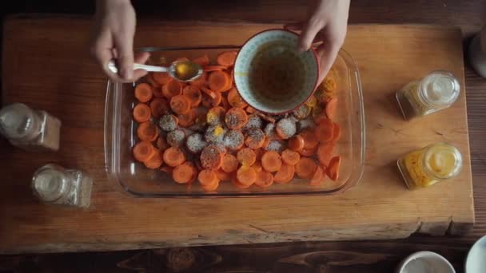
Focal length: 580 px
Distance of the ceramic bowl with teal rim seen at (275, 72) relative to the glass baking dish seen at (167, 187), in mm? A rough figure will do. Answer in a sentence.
I'd say 221 millimetres.
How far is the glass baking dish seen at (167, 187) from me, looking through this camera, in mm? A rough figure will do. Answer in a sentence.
It's roughly 809 millimetres from the lens.
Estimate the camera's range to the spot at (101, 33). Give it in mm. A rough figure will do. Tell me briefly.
Roughly 688 millimetres.
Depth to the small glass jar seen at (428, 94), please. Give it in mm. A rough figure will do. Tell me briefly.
Somewhere near 785 millimetres.
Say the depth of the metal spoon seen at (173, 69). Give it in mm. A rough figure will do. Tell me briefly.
Around 777 millimetres.
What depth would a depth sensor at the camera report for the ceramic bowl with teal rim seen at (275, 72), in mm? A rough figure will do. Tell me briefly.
Roughly 761 millimetres from the viewpoint.
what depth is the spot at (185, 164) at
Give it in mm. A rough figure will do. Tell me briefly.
Maybe 803 millimetres.
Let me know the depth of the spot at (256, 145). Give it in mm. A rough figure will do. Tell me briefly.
Around 806 millimetres.
